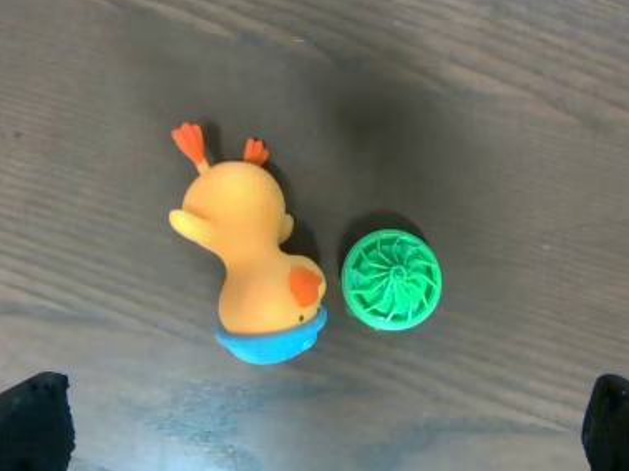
Centering the tool tip on the orange rubber duck calls for a sideways translation of 41mm left.
To line up with the green ball, the gripper must shift right.
